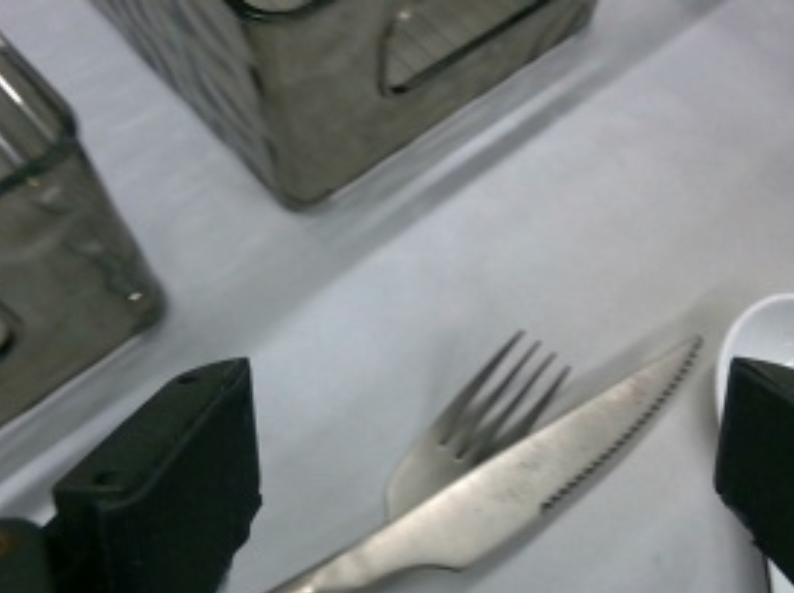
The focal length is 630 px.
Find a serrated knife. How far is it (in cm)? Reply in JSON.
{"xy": [487, 507], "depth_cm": 16.2}
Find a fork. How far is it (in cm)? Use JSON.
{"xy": [475, 428], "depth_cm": 18.4}
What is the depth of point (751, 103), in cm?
24.4
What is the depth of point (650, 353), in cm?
19.9
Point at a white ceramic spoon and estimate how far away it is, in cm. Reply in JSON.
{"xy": [786, 329], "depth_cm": 18.5}
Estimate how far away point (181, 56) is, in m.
0.186
